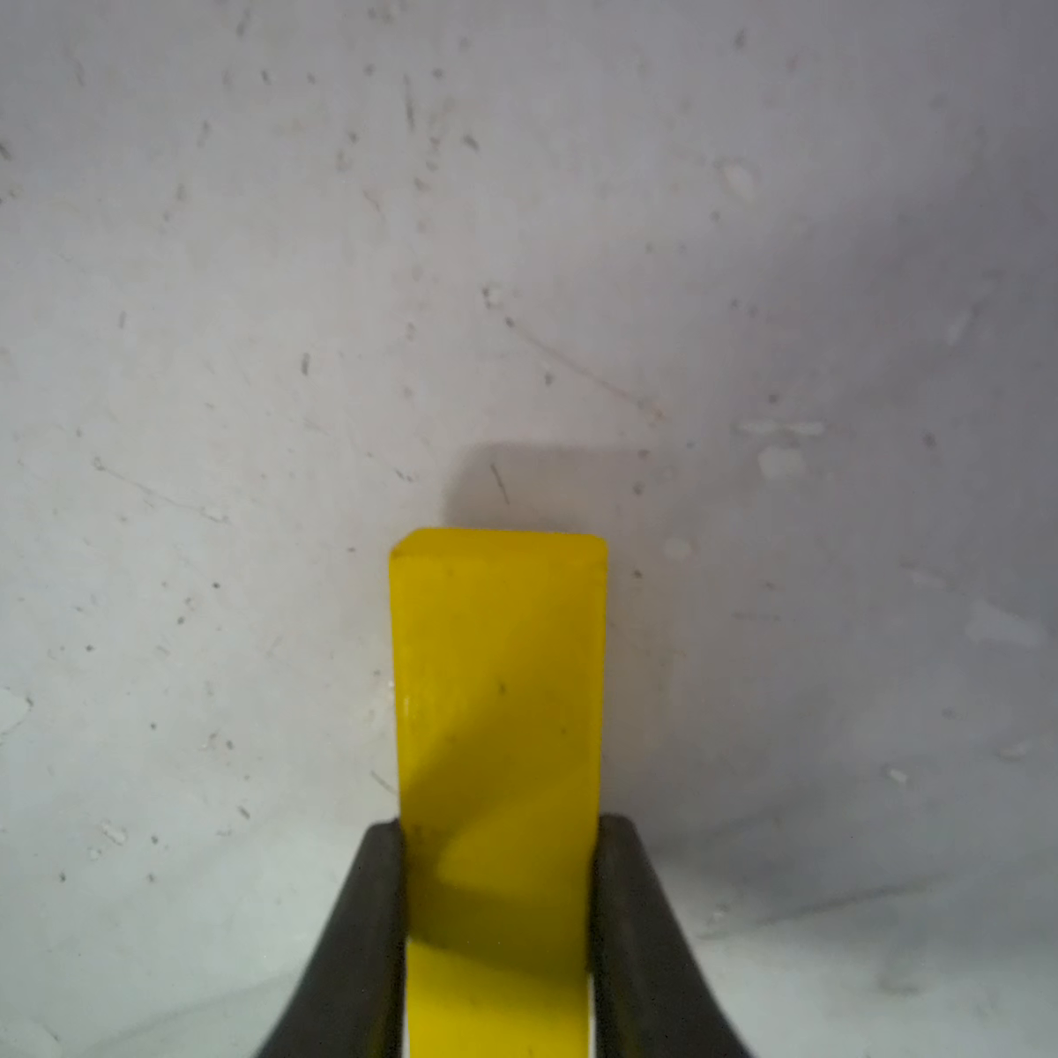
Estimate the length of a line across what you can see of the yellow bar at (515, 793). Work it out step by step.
Real size ≈ 2.8 cm
Edge pixels: (401, 793), (598, 793)
Size in pixels = 598 - 401 = 197 px
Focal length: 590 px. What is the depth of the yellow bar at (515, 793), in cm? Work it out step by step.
Depth = focal length × real size / size in pixels = 590 × 2.8 / 197 = 8.4 cm
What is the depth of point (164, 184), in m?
0.102
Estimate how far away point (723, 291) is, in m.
0.084
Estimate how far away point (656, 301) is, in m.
0.086
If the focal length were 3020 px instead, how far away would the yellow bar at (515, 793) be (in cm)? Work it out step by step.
Depth = focal length × real size / size in pixels = 3020 × 2.8 / 197 = 42.9 cm
